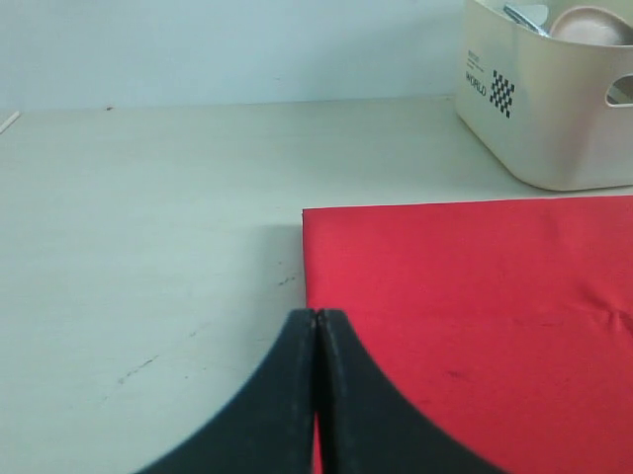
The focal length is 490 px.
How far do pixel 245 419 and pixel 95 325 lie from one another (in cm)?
31.4

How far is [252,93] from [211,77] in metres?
0.056

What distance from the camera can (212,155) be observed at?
21.47 inches

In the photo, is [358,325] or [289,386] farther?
[358,325]

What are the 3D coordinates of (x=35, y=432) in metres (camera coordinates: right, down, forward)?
(-0.160, 0.125, 0.282)

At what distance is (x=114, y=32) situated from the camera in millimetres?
593

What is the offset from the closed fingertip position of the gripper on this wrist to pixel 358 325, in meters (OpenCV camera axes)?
(0.028, 0.043, 0.210)

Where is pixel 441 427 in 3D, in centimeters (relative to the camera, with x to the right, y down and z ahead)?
(7.0, 11.7, 27.1)

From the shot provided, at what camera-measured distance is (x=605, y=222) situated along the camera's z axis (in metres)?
0.407

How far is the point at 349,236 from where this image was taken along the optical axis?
0.401m

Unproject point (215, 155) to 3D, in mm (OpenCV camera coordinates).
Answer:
(-111, -67, 545)

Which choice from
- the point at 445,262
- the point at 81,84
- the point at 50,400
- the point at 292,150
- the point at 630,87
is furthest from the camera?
the point at 81,84

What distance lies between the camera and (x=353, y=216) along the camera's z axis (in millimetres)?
422

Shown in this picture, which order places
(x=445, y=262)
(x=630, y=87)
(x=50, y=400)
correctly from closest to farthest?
(x=50, y=400), (x=445, y=262), (x=630, y=87)

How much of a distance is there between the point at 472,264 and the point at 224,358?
0.196 metres

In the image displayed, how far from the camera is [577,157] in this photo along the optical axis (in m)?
0.432

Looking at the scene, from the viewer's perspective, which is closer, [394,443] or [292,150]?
[394,443]

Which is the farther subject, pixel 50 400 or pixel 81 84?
pixel 81 84

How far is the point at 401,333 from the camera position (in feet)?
1.062

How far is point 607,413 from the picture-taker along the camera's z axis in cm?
27.5

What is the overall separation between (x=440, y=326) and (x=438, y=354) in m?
0.023

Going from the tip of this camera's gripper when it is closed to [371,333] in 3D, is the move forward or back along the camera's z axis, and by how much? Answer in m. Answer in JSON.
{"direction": "forward", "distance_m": 0.204}

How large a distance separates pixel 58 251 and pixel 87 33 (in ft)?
1.025

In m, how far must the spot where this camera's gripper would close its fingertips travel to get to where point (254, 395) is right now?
0.043

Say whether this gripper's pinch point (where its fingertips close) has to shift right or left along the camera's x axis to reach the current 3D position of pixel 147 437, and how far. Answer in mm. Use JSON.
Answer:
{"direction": "left", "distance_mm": 96}

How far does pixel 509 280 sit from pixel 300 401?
1.045 ft

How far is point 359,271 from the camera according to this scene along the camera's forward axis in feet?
1.215
